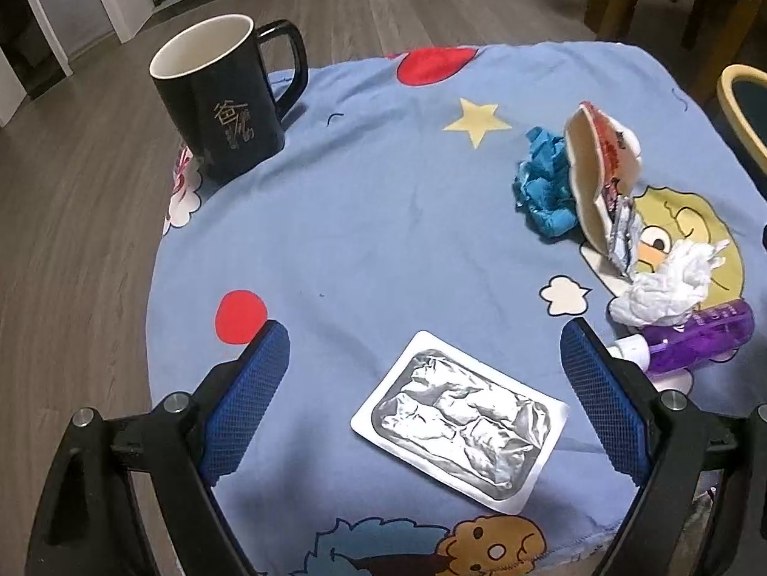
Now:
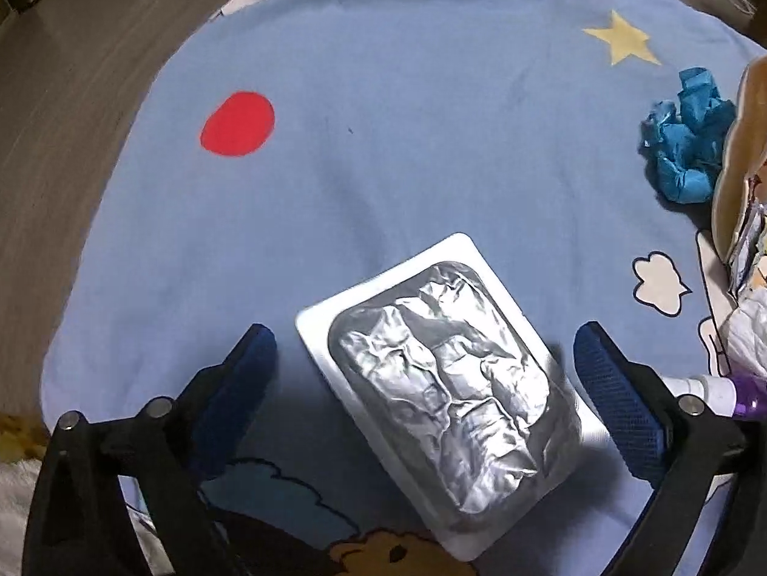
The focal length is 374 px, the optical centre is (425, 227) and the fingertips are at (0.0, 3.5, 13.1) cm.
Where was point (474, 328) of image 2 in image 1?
[452, 384]
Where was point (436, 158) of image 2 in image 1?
[381, 289]
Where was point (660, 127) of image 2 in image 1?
[524, 189]
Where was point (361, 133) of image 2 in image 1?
[328, 293]
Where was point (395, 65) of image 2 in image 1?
[325, 230]
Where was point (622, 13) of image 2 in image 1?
[469, 96]
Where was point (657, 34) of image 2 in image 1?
[502, 97]
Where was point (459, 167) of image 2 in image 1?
[399, 288]
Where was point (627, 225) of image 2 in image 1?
[526, 269]
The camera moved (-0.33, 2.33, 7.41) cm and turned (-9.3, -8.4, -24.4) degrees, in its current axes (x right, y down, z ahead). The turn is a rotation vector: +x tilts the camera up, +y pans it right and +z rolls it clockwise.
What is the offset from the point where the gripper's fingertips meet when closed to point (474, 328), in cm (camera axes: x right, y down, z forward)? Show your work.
In image 1: (452, 384)
Lens distortion: too large to triangulate
Estimated depth ≈ 11.7 cm
Right of the camera ≈ 1.6 cm
Down from the camera ≈ 3.3 cm
Offset = (right, down, depth) - fingertips = (1.6, 3.3, 11.7) - (0.0, 3.5, 13.1) = (1.6, -0.2, -1.4) cm
Between the fingers? yes
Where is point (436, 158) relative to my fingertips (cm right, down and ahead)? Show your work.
In image 1: (381, 289)
Lens distortion: small
Corrected for the turn = (381, 289) rotated by (9.3, 8.4, 24.4) degrees = (426, 217)
Shift in y = 217 - 158 = 59 px
Pixels from centre = 217 - 227 = -10 px
Depth = (focal length * move down - pixels from centre * move ahead) / shift = (374 * 2.33 - (-10) * 7.41) / 59 = (871.42 - (-74.1)) / 59 = 945.52 / 59 = 16.0 cm
Right of the camera = (x - centre x) * depth / focal length = (436 - 425) * 16.0 / 374 = 0.5 cm
Down from the camera = (y - centre y) * depth / focal length = (158 - 227) * 16.0 / 374 = -3.0 cm
Offset = (right, down, depth) - fingertips = (0.5, -3.0, 16.0) - (0.0, 3.5, 13.1) = (0.5, -6.5, 2.9) cm
Between the fingers? no
